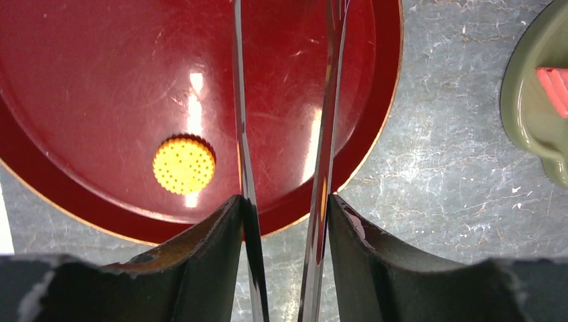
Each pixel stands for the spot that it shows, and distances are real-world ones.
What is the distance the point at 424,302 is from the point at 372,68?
0.222m

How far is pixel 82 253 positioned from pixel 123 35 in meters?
0.195

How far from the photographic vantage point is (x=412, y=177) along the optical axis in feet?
0.969

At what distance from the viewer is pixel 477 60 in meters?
0.261

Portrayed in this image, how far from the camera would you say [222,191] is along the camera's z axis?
0.259 metres

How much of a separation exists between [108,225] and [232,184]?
103 mm

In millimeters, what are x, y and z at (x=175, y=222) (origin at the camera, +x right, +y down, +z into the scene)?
(-101, 54, 259)

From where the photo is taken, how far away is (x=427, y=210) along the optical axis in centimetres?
31.5

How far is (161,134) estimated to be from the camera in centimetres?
23.2

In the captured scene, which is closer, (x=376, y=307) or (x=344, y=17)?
(x=376, y=307)

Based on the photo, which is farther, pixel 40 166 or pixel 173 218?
pixel 173 218

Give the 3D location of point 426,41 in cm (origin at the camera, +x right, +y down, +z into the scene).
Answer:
(11.8, -10.3, 24.7)

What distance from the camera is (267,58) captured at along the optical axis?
0.741 ft

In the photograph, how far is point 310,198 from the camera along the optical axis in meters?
0.262

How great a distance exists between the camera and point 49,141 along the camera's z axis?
0.218 metres

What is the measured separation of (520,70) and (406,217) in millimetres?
172

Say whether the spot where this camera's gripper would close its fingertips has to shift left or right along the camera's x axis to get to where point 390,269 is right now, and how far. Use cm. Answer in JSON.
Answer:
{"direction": "right", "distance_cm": 2.2}

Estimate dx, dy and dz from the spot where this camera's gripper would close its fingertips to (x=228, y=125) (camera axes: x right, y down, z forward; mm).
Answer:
(-48, -49, 90)

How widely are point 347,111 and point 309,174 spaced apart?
0.215ft

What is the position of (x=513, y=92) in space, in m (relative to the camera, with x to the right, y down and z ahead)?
(0.209, -0.064, 0.266)

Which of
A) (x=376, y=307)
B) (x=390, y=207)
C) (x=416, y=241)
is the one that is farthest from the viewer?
(x=416, y=241)

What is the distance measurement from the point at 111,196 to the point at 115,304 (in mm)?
235

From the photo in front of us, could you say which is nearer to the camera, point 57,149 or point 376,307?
point 376,307

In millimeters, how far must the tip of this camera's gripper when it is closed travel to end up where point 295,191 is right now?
121

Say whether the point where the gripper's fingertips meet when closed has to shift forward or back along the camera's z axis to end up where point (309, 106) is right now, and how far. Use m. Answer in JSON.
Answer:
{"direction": "forward", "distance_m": 0.096}

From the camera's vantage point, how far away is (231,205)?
120 millimetres

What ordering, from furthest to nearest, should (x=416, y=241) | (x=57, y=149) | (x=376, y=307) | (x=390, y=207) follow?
(x=416, y=241)
(x=390, y=207)
(x=57, y=149)
(x=376, y=307)
